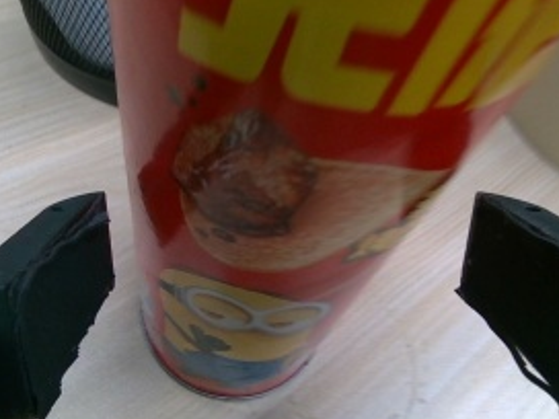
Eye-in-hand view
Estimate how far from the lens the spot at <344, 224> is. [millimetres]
77
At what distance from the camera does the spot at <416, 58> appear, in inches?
2.1
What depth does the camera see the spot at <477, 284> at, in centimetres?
9.1
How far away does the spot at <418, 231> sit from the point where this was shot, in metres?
0.209
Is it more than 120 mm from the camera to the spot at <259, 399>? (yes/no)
yes
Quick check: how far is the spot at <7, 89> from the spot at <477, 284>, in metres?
0.227
